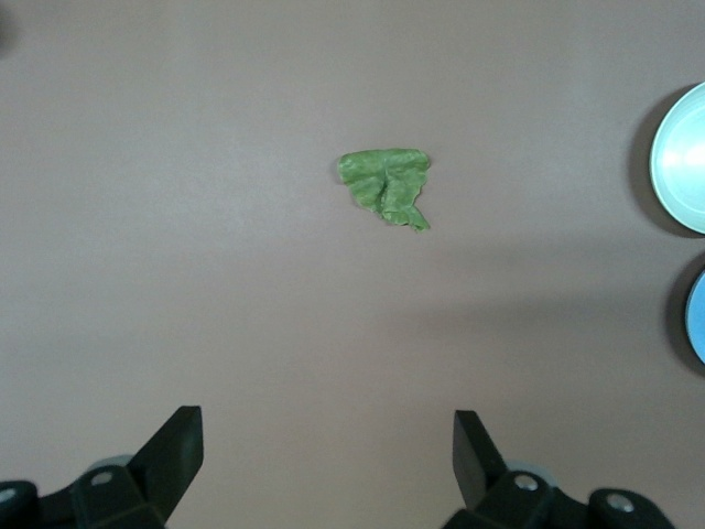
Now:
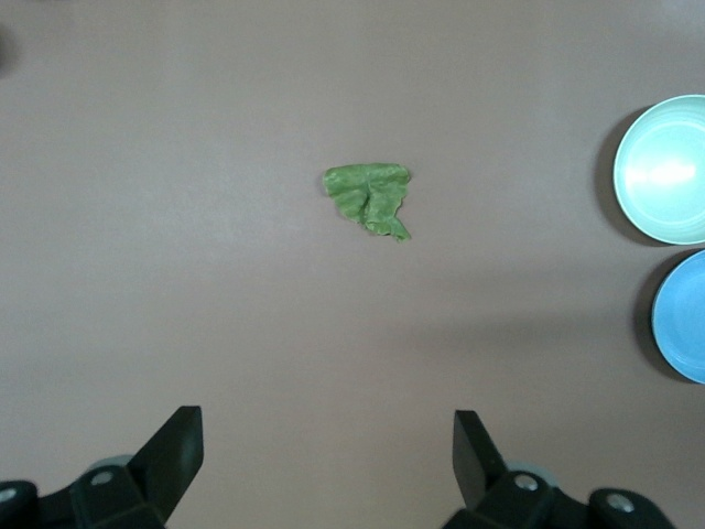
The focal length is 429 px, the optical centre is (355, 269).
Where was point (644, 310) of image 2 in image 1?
[678, 303]
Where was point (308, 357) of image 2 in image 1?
[322, 351]
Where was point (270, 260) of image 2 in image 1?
[282, 251]
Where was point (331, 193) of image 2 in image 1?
[345, 180]
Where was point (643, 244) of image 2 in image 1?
[679, 234]
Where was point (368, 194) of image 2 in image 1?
[385, 181]
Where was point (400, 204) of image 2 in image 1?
[419, 192]
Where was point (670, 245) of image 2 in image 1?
out of view
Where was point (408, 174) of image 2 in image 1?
[427, 160]
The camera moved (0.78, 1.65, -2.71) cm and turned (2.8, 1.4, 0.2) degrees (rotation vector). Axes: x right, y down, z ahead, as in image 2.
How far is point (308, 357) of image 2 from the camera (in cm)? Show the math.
In image 1: (322, 351)
Lens distortion: small
Corrected for the turn = (322, 351) rotated by (-2.8, -1.4, -0.2) degrees = (311, 373)
Shift in y = 373 - 357 = 16 px
Pixels from centre = 373 - 269 = 104 px
Depth = (focal length * move down - pixels from centre * move ahead) / shift = (429 * 1.65 - 104 * (-2.71)) / 16 = (707.85 - (-281.84)) / 16 = 989.69 / 16 = 61.9 cm
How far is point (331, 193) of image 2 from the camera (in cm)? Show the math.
In image 1: (345, 180)
Lens distortion: small
Corrected for the turn = (345, 180) rotated by (-2.8, -1.4, -0.2) degrees = (334, 202)
Shift in y = 202 - 193 = 9 px, too small to triangulate
Depth: about 60.0 cm
